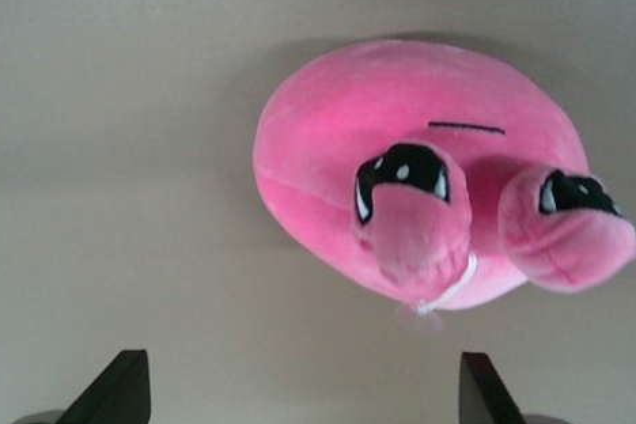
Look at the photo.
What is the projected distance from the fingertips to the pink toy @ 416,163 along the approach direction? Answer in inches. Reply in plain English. Measured along the approach axis, the fingertips are short of the pink toy @ 416,163 by 1.6 in.
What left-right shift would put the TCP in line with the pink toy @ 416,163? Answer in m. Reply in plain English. To line the gripper up with the pink toy @ 416,163, it needs to move 0.040 m right.
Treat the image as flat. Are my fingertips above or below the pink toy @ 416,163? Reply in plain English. In the image, the fingertips are below the pink toy @ 416,163.
